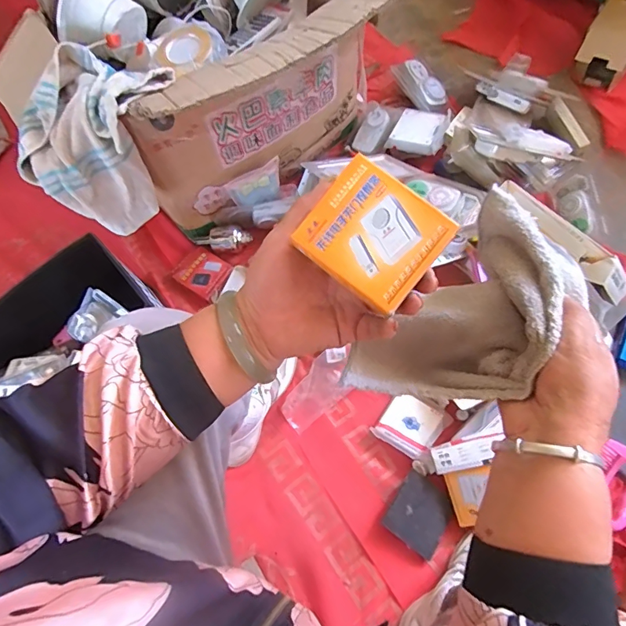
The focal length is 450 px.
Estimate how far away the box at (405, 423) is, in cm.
76.0
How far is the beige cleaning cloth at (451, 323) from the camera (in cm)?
35.5
